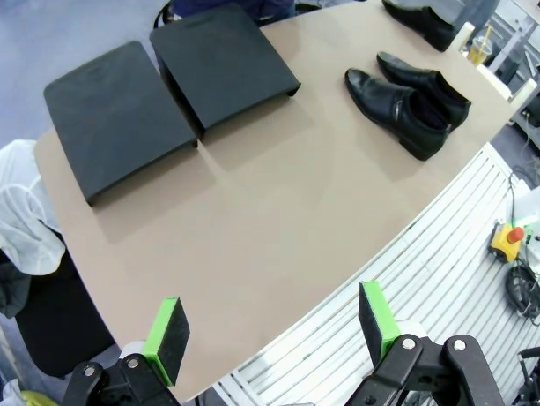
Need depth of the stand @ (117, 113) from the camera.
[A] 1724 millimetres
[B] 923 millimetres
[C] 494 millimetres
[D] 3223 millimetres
C
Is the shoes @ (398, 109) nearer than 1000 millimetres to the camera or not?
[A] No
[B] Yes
B
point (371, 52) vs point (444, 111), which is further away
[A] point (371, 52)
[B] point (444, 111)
A
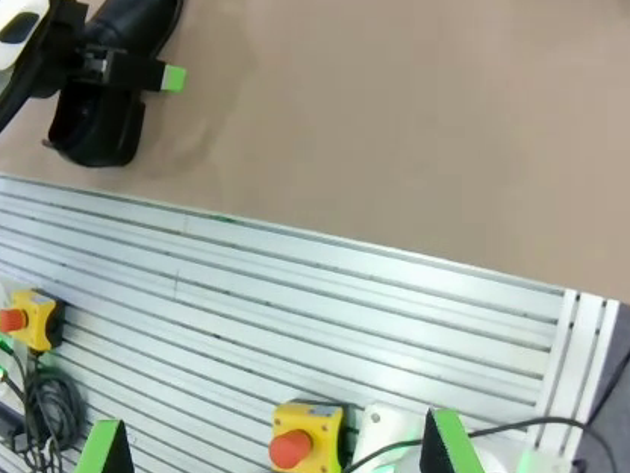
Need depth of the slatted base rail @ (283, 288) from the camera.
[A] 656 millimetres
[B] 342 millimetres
A
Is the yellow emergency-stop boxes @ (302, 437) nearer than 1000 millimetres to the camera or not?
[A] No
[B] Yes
B
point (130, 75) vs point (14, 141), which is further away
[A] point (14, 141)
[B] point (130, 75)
A
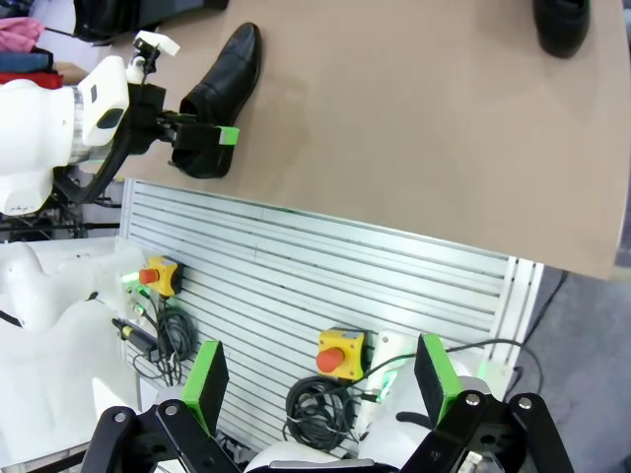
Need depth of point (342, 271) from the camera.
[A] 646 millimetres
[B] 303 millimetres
A
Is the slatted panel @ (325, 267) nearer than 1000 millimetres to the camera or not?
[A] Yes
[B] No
A
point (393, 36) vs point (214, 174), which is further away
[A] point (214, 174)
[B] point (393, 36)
A
